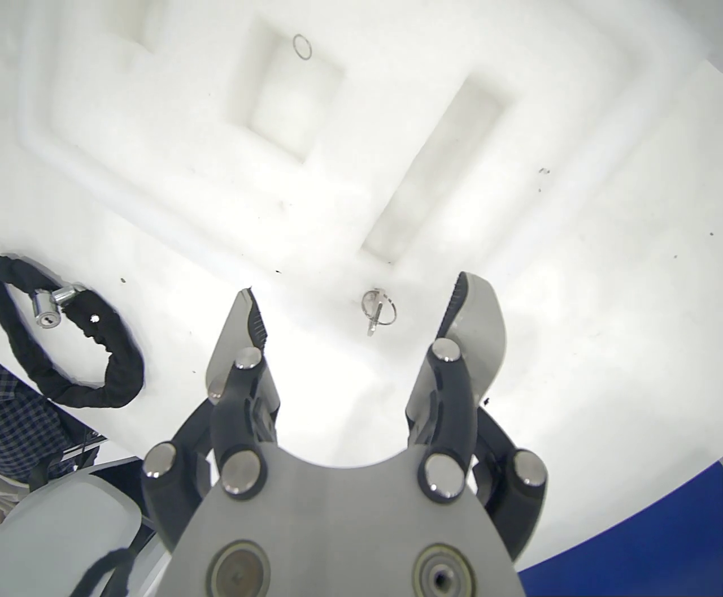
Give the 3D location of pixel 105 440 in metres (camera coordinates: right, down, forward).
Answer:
(-0.769, 0.475, 0.791)

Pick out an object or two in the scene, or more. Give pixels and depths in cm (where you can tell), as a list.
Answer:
- flat white foam tray [168,168]: 14.9 cm
- separate thin wire ring [303,46]
- black fabric-covered chain lock [117,368]
- small silver key [378,308]

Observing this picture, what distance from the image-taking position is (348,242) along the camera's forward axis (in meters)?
0.146

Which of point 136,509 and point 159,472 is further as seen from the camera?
point 136,509

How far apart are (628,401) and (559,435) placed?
0.186 ft

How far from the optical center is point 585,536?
0.248 m

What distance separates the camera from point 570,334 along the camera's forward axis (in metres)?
0.172

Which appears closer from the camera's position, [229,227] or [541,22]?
[541,22]

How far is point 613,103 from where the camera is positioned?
0.097 metres

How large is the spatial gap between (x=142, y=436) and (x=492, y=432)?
43.8 centimetres

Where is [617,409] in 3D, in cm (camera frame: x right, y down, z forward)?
(20.1, 9.2, 18.6)

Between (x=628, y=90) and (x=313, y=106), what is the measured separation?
13.4 centimetres

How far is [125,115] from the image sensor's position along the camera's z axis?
142 millimetres

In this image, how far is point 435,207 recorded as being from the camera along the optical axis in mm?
132

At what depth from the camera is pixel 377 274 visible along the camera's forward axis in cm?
15.0

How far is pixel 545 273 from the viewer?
0.161 metres

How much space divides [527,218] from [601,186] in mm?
60

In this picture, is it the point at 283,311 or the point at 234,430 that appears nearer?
the point at 234,430
